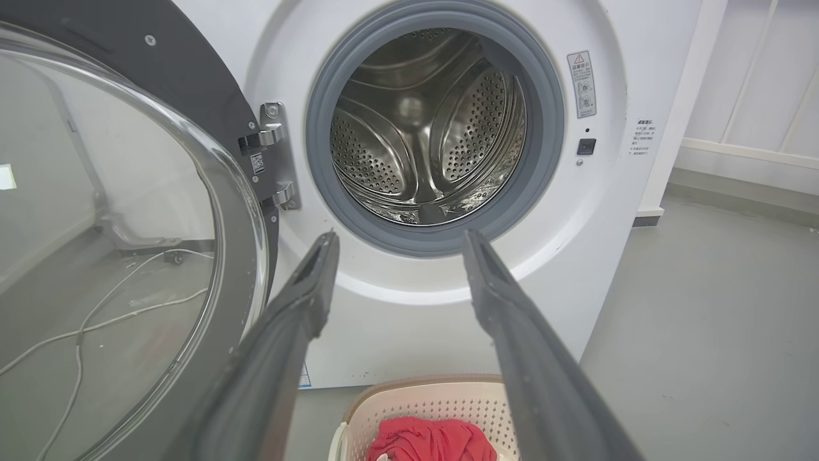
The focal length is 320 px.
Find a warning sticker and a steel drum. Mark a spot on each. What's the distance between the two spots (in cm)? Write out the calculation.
Warning sticker: at (581, 84), depth ~ 39.5 cm
Steel drum: at (425, 135), depth ~ 80.0 cm
Difference in the image plane ~ 18.3 cm
Depth difference = 80.0 - 39.5 = 40.5 cm
Total distance = sqrt(difference in the image plane**2 + depth difference**2) = sqrt(18.3**2 + 40.5**2) = 44.4 cm
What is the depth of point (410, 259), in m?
0.51
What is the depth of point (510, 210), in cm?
47.9
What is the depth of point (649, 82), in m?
0.38
